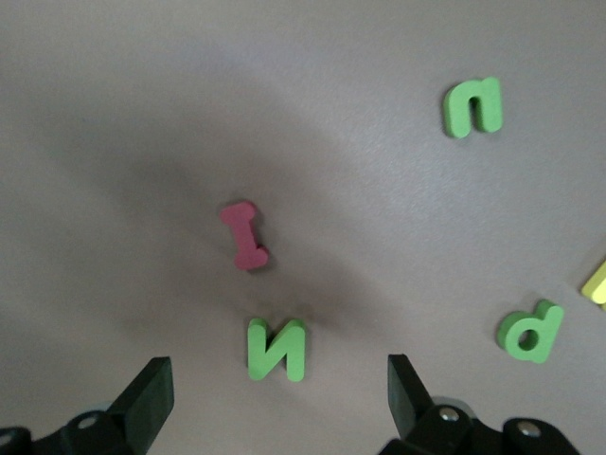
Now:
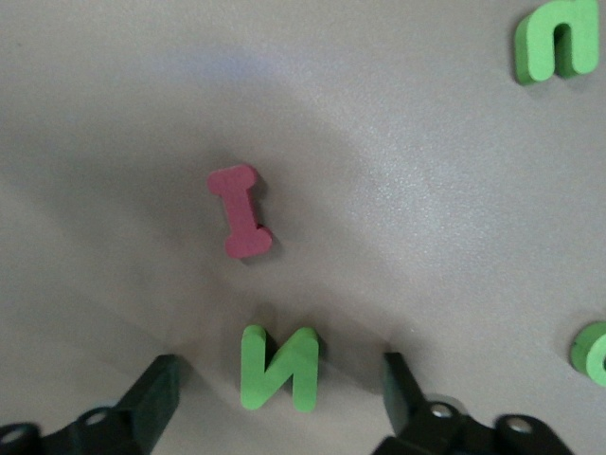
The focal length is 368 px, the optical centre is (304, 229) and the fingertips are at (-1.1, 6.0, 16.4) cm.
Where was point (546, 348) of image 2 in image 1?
[478, 332]
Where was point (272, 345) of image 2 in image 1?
[270, 332]
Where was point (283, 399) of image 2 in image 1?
[280, 372]
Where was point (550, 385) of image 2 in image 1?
[482, 360]
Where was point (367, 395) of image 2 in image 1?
[344, 369]
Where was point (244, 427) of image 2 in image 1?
[251, 393]
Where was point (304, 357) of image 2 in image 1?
[294, 341]
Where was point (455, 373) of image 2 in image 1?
[411, 352]
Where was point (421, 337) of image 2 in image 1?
[384, 326]
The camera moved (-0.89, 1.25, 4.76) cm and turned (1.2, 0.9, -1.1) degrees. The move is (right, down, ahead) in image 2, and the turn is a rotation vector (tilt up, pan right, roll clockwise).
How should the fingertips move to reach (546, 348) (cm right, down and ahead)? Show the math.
Match in image 1: (478, 332)
Lens distortion: small
Corrected for the turn = (478, 332) rotated by (-1.2, -0.9, 1.1) degrees = (470, 343)
Parallax in x = 470 - 546 = -76 px
Pixels from centre = 470 - 304 = 166 px
Depth = (focal length · move right - pixels from centre · move ahead) / parallax = (368 · (-0.89) - 166 · 4.76) / (-76) = (-327.52 - 790.16) / (-76) = -1117.68 / (-76) = 14.7 cm
Right of the camera = (x - centre x) · depth / focal length = (546 - 304) · 14.7 / 368 = 9.7 cm
Down from the camera = (y - centre y) · depth / focal length = (348 - 229) · 14.7 / 368 = 4.8 cm
From the fingertips = (right, down, depth) - fingertips = (9.7, 4.8, 14.7) - (-1.1, 6.0, 16.4) = (10.8, -1.2, -1.7) cm
Would closing now pinch that exact spot? no
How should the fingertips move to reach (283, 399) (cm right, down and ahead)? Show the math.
Match in image 1: (280, 372)
Lens distortion: small
Corrected for the turn = (280, 372) rotated by (-1.2, -0.9, 1.1) degrees = (271, 381)
Parallax in y = 381 - 399 = -18 px
Pixels from centre = 381 - 229 = 152 px
Depth = (focal length · move down - pixels from centre · move ahead) / parallax = (368 · 1.25 - 152 · 4.76) / (-18) = (460 - 723.52) / (-18) = -263.52 / (-18) = 14.6 cm
Right of the camera = (x - centre x) · depth / focal length = (283 - 304) · 14.6 / 368 = -0.8 cm
Down from the camera = (y - centre y) · depth / focal length = (399 - 229) · 14.6 / 368 = 6.7 cm
From the fingertips = (right, down, depth) - fingertips = (-0.8, 6.7, 14.6) - (-1.1, 6.0, 16.4) = (0.3, 0.7, -1.8) cm
Would closing now pinch that exact spot? yes
